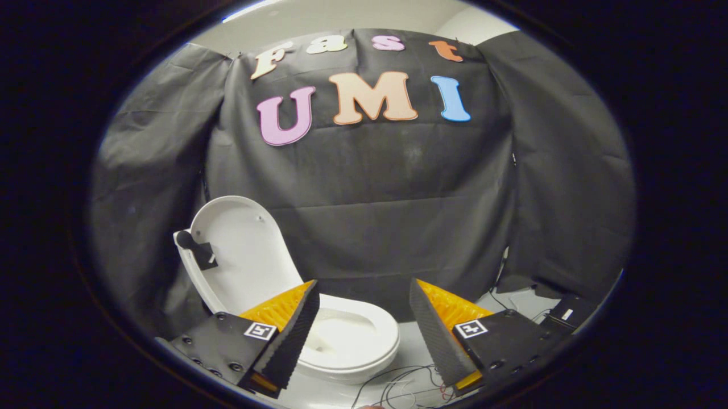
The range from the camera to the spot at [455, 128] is 70 centimeters.
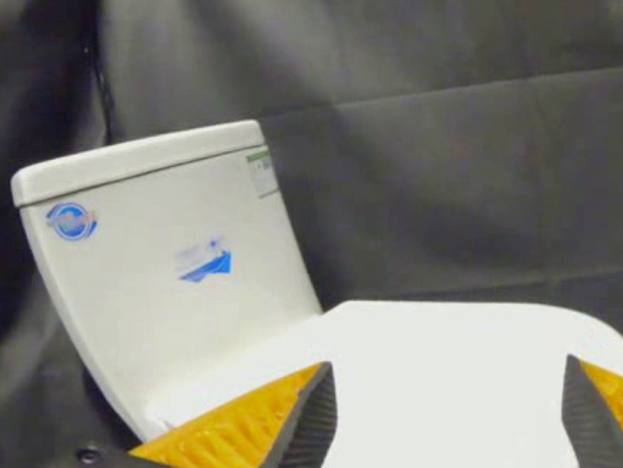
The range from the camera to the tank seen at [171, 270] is 54 centimeters.
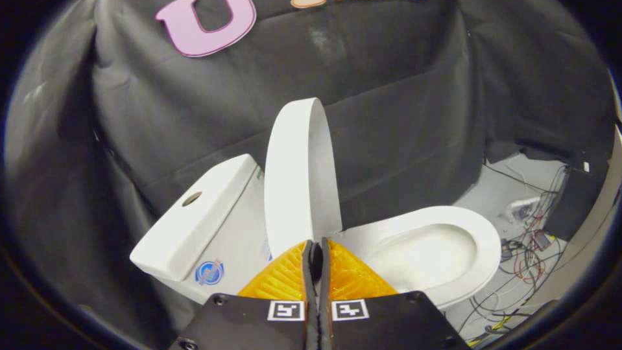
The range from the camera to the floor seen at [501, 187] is 75 centimeters.
